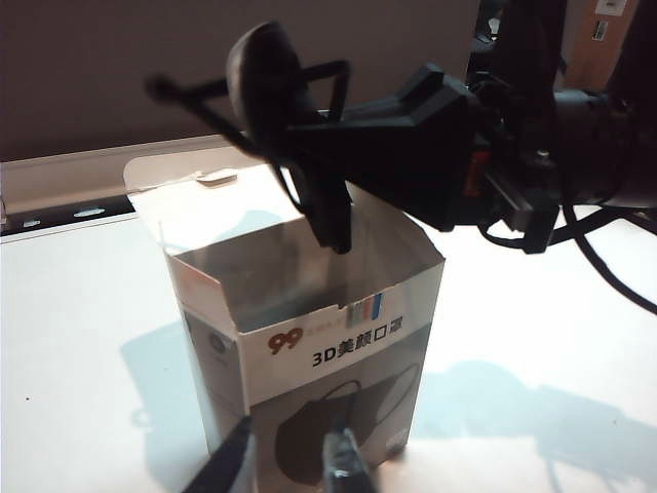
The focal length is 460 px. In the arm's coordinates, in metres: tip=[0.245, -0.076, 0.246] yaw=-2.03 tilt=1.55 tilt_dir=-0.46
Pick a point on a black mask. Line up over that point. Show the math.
Black mask: pixel (300, 435)
Spot straight below the gripper: below the picture
Gap right in the picture ≈ -0.015 m
Gap up in the picture ≈ 0.103 m
Picture right, in the arm's axes = (cos(yaw), sin(yaw)) = (cos(-2.03), sin(-2.03)) = (-0.443, -0.896)
Picture up, in the arm's axes = (-sin(yaw), cos(yaw)) = (0.896, -0.443)
Move = gap right * picture right + gap up * picture up = -0.015 * (-0.443, -0.896) + 0.103 * (0.896, -0.443) = (0.099, -0.032) m
New position = tip + move = (0.245, -0.076) + (0.099, -0.032) = (0.344, -0.108) m
Distance to move = sqrt(0.099^2 + (-0.032)^2) = 0.104 m
Lined up to begin with (within 0.02 m)? 0.104 >= 0.02, so no
